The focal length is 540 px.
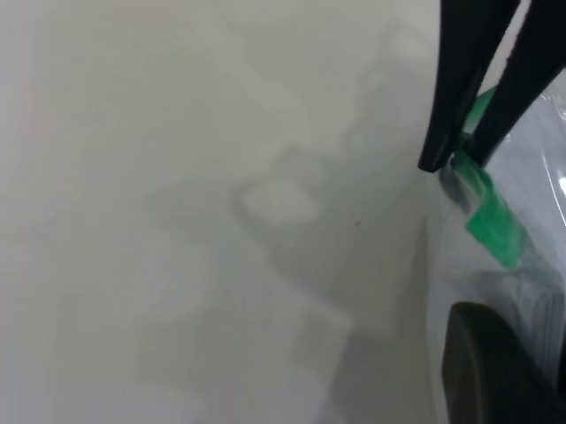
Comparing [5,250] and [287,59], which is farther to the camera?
[287,59]

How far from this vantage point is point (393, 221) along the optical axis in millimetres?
317

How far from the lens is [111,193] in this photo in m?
0.316

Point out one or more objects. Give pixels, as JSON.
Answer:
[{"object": "green strip", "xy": [490, 222]}]

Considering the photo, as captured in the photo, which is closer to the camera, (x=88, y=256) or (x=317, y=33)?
(x=88, y=256)

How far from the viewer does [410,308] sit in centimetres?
28.5

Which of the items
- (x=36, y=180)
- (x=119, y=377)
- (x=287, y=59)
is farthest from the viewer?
(x=287, y=59)

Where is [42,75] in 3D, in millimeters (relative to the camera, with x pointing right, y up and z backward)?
(-166, 96, -367)

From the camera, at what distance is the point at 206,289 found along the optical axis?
28.4cm

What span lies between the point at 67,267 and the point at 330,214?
5.77 inches

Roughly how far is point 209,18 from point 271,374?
27.8 cm

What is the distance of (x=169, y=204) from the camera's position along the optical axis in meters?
0.314

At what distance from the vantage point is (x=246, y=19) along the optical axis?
414 millimetres

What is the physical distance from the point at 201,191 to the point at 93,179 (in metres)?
0.063

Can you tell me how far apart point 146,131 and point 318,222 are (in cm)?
12.6

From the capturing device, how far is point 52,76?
1.204 feet

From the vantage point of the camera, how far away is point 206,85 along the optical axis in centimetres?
37.2

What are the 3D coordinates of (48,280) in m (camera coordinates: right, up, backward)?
(-0.124, -0.032, -0.282)
